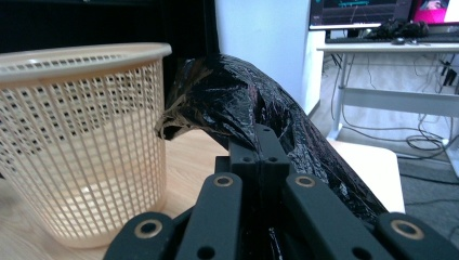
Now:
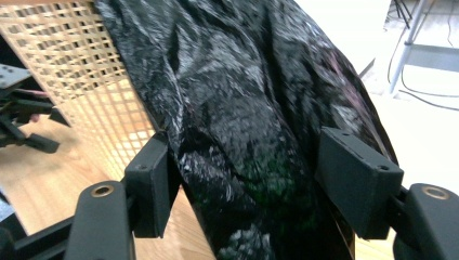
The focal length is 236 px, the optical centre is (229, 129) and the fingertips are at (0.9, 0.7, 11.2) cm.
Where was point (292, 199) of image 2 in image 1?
[164, 229]
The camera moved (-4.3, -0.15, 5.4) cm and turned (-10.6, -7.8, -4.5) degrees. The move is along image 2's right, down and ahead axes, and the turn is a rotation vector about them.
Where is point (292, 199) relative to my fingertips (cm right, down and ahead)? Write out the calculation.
In image 1: (164, 229)
Lens distortion: small
Corrected for the turn = (164, 229) rotated by (10.6, 7.8, 4.5) degrees = (195, 175)
Parallax in x = 195 − 292 = -97 px
Pixels from centre = 195 − 229 = -34 px
Depth = (focal length × move right − pixels from centre × move ahead) / parallax = (236 × (-4.3) − (-34) × 5.4) / (-97) = (-1014.8 − (-183.6)) / (-97) = -831.2 / (-97) = 8.6 cm
Right of the camera = (x − centre x) × depth / focal length = (292 − 229) × 8.6 / 236 = 2.3 cm
Down from the camera = (y − centre y) × depth / focal length = (199 − 129) × 8.6 / 236 = 2.6 cm
Offset = (right, down, depth) − fingertips = (2.3, 2.6, 8.6) − (0.9, 0.7, 11.2) = (1.4, 1.9, -2.6) cm
If I closed now, would that point be between the fingertips? maybe
